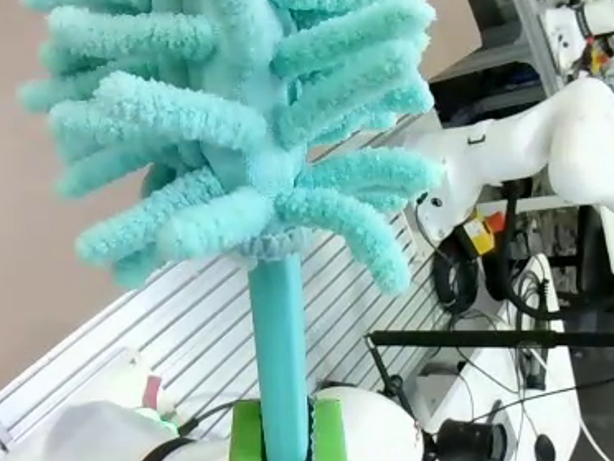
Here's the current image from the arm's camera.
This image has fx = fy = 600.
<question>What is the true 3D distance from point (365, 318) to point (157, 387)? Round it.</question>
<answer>approx 43cm</answer>
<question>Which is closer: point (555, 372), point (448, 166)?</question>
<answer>point (448, 166)</answer>
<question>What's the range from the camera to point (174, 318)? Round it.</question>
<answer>74cm or so.</answer>
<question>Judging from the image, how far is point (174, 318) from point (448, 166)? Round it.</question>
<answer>Roughly 58cm in a straight line.</answer>
